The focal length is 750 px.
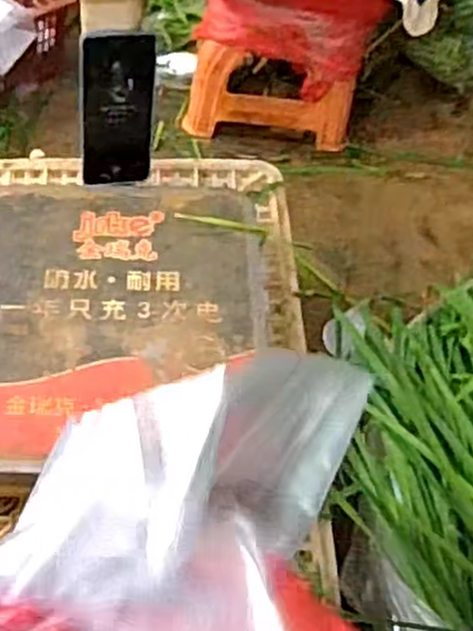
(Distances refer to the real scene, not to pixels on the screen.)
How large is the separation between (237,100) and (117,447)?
89.0 centimetres

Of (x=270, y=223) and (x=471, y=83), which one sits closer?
(x=270, y=223)

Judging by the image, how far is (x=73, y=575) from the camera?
31.2 centimetres

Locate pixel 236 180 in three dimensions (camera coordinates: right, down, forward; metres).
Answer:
(-0.007, -0.156, 0.930)

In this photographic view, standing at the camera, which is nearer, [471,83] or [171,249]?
[171,249]

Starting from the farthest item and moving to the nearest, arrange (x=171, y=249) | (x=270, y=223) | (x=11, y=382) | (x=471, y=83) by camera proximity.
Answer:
(x=471, y=83)
(x=270, y=223)
(x=171, y=249)
(x=11, y=382)

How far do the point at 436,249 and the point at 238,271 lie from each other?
18.84 inches

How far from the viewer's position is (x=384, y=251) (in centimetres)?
112.3

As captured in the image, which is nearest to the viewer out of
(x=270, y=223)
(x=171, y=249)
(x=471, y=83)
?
(x=171, y=249)

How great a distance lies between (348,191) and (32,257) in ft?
1.905

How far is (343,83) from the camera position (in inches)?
44.98

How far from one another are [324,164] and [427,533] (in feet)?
2.203

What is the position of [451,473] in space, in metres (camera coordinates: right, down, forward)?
(0.176, 0.136, 0.664)

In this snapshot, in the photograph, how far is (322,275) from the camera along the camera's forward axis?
107.1 centimetres

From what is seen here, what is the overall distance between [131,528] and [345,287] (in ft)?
2.508

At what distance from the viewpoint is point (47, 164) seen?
35.90 inches

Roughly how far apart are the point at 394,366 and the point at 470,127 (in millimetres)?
667

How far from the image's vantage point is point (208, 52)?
3.718 ft

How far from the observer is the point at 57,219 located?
0.759 meters

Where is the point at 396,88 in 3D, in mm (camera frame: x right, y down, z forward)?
(234, -344, 1277)

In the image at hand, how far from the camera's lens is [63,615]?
1.011 feet

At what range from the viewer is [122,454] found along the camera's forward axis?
364 mm
